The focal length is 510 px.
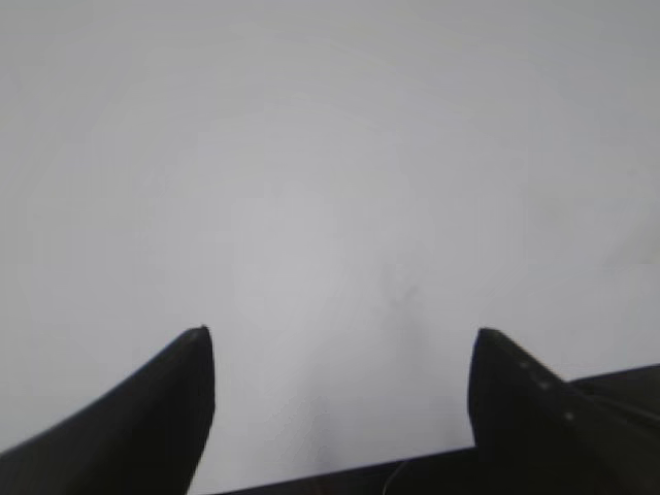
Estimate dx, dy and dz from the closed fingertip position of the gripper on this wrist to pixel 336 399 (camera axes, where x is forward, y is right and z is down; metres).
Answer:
(0.140, 0.001, 0.055)

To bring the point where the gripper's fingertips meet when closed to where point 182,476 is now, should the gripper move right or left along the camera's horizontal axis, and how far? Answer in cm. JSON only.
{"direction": "left", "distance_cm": 3.1}

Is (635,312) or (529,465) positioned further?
(635,312)

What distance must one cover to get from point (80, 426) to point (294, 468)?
7.76 inches

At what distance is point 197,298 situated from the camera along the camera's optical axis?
27.3 cm

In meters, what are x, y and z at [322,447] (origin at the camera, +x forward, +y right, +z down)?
(0.255, -0.004, 0.108)

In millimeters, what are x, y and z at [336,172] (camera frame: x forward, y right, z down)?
(295, 4, -34)

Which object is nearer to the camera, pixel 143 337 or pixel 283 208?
pixel 143 337

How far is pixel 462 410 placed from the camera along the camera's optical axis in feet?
0.856

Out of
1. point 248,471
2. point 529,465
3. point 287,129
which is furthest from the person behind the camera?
point 287,129

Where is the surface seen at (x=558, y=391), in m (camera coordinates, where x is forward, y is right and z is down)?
(0.089, 0.040, 0.028)

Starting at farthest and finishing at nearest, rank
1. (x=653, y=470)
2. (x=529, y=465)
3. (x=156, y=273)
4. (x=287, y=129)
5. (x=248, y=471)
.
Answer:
(x=287, y=129) > (x=156, y=273) > (x=248, y=471) > (x=529, y=465) > (x=653, y=470)

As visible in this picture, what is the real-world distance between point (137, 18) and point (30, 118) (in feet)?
0.288

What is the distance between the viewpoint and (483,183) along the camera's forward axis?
296 millimetres

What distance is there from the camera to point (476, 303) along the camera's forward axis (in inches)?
10.83

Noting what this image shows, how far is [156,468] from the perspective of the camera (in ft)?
0.286

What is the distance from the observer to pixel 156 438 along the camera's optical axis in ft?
0.285

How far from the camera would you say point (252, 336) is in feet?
0.883

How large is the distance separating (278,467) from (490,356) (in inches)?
7.18

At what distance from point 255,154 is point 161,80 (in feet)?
0.241

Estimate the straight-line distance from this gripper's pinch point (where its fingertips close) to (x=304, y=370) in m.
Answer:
0.151

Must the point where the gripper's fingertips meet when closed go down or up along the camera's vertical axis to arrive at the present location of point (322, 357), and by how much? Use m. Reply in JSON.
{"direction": "down", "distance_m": 0.035}

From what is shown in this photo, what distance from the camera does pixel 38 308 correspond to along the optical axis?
269 mm

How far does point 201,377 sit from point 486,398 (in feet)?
0.200

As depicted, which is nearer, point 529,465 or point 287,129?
point 529,465

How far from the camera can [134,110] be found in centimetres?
30.0
